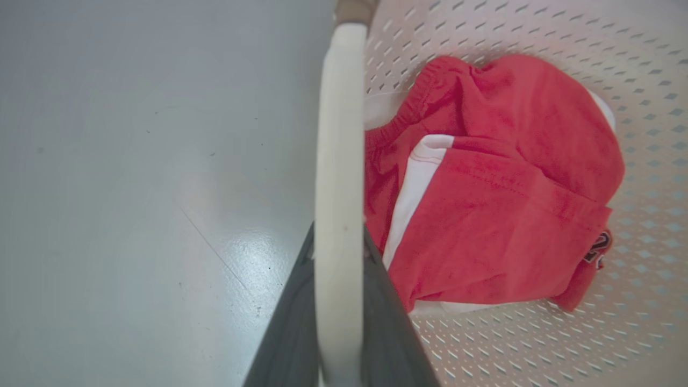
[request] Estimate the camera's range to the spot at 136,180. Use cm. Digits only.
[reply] 20.2
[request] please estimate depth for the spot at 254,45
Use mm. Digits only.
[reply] 209
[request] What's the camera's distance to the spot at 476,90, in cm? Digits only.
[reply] 14.5
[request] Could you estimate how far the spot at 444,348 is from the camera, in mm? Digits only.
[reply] 179
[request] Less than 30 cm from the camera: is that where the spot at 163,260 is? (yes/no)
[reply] Yes.
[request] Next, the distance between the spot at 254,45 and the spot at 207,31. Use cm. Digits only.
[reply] 3.8
